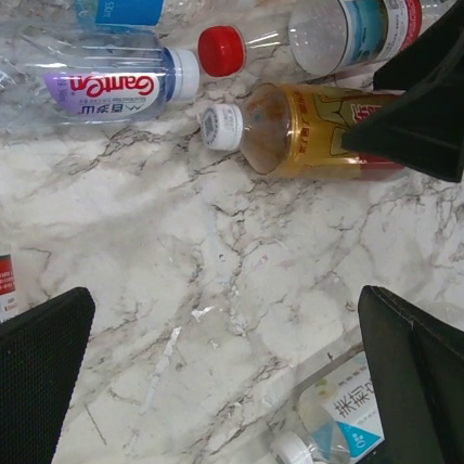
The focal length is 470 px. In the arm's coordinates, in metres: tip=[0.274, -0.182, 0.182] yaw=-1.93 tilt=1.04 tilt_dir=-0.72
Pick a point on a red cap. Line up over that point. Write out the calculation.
Red cap: pixel (221, 49)
Going straight down, the gripper lands at: (90, 282)
Offset right in the image ~ 0.069 m
Offset up in the image ~ 0.152 m
Image right, in the arm's axes = (cos(yaw), sin(yaw)) = (cos(-1.93), sin(-1.93)) = (-0.352, -0.936)
Image up, in the arm's axes = (-sin(yaw), cos(yaw)) = (0.936, -0.352)
Move = offset right * image right + offset up * image up = 0.069 * (-0.352, -0.936) + 0.152 * (0.936, -0.352) = (0.118, -0.118) m
Goal = tip + move = (0.274, -0.182) + (0.118, -0.118) = (0.392, -0.300) m
Length of the move = sqrt(0.118**2 + (-0.118)**2) = 0.167 m
Already lined up (within 0.02 m)? 0.167 >= 0.02, so no
